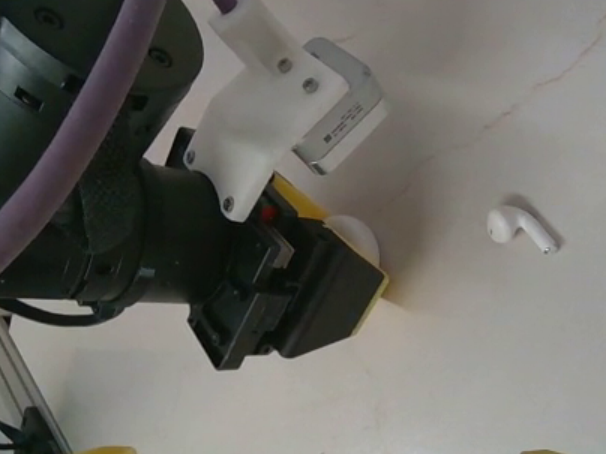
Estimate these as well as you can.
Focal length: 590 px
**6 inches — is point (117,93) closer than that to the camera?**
yes

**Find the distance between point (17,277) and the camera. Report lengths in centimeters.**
19 centimeters

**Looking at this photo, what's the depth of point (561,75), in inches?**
10 inches

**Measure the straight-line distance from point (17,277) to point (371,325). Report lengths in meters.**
0.18 meters

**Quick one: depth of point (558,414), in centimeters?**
23 centimeters

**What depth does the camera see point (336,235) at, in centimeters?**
24 centimeters

